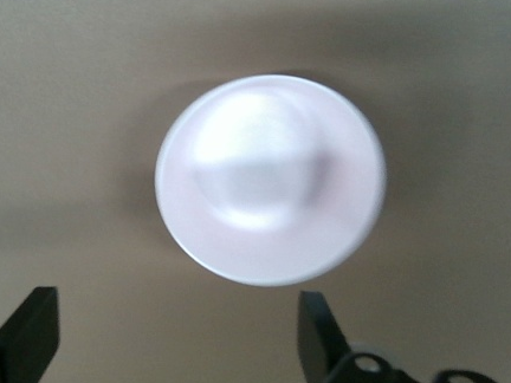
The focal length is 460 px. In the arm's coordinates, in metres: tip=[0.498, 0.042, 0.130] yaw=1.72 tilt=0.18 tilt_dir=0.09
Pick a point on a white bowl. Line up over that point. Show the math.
White bowl: at (270, 166)
Where the gripper would land: (191, 200)
Error right in the picture ≈ 0.048 m
Error up in the picture ≈ 0.017 m
Picture right, in the arm's axes = (cos(yaw), sin(yaw)) = (cos(1.72), sin(1.72)) = (-0.149, 0.989)
Picture up, in the arm's axes = (-sin(yaw), cos(yaw)) = (-0.989, -0.149)
Move = error right · picture right + error up · picture up = 0.048 · (-0.149, 0.989) + 0.017 · (-0.989, -0.149) = (-0.024, 0.045) m
New position = tip + move = (0.498, 0.042) + (-0.024, 0.045) = (0.474, 0.087) m
Distance to move = √((-0.024)² + 0.045²) = 0.051 m
Lined up to begin with (within 0.02 m)? 0.051 ≥ 0.02, so no
